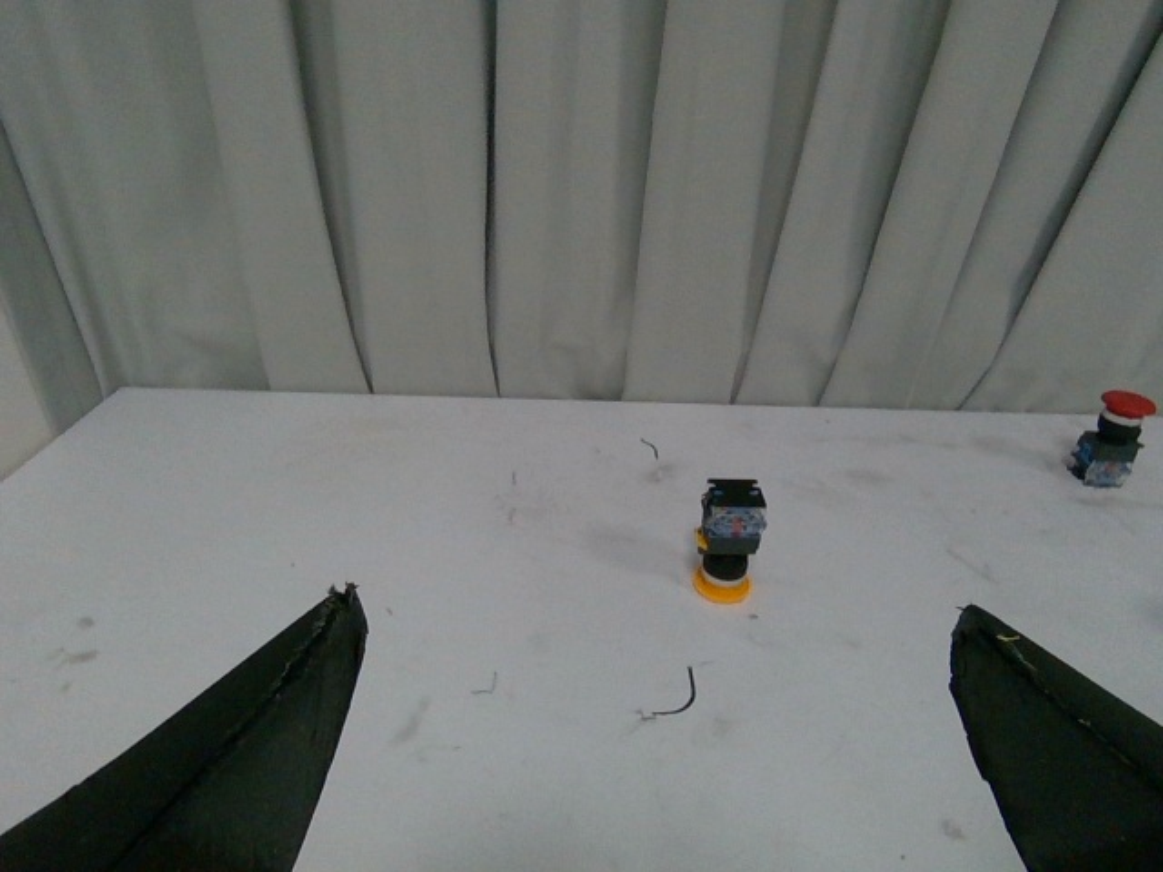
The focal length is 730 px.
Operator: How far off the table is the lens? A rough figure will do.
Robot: Around 33 centimetres
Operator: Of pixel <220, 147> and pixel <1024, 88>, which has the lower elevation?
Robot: Pixel <220, 147>
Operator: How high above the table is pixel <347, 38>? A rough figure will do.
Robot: Around 31 centimetres
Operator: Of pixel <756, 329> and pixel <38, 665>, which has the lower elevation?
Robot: Pixel <38, 665>
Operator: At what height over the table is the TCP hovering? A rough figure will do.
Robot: Around 26 centimetres
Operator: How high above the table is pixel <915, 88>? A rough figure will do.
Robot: Around 29 centimetres
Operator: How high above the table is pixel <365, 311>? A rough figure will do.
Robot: Around 9 centimetres
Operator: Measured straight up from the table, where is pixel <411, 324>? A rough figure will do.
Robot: Around 8 centimetres
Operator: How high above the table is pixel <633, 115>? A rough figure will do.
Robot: Around 26 centimetres
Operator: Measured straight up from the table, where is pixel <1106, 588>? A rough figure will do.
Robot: Around 0 centimetres
